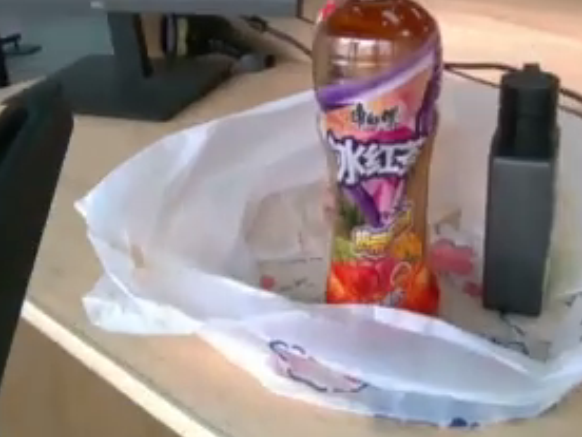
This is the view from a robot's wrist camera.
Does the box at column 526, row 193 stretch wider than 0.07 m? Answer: No.
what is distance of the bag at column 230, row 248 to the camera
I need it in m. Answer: 0.485
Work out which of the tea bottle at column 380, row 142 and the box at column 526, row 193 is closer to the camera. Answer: tea bottle
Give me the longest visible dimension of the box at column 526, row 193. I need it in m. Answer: 0.148
